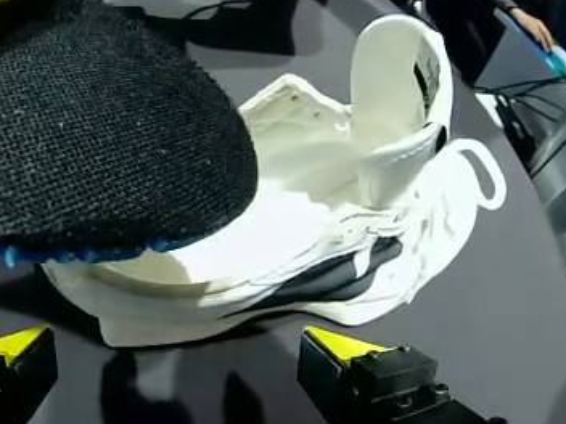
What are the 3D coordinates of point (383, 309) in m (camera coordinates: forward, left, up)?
(0.213, -0.069, -0.062)

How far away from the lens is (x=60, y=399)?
151 mm

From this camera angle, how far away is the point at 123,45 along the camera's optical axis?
6.7cm

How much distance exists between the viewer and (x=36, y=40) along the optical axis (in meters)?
0.048

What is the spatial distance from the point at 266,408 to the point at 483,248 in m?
0.235

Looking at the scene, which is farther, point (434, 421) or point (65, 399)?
point (65, 399)

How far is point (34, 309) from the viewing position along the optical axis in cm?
17.1

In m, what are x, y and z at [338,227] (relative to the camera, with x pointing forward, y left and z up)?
(0.121, -0.020, -0.005)

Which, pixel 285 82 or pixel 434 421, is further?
pixel 285 82

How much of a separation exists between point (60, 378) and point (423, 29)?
252 mm

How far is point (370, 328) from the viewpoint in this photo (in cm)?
22.2

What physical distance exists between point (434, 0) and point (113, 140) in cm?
173.0

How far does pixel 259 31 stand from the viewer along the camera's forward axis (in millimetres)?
361

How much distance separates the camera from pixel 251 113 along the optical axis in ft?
0.470

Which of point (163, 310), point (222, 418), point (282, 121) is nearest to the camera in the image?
point (163, 310)

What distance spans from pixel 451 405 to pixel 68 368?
0.201m

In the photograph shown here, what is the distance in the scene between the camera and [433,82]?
0.099 m

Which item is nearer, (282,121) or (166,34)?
(282,121)

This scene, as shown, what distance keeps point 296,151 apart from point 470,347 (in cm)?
21.2

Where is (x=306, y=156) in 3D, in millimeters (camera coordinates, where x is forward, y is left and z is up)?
(179, -13, 29)

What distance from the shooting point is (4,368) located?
2.05 inches

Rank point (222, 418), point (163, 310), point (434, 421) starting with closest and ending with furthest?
1. point (434, 421)
2. point (163, 310)
3. point (222, 418)

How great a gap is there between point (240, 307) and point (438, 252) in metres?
0.136
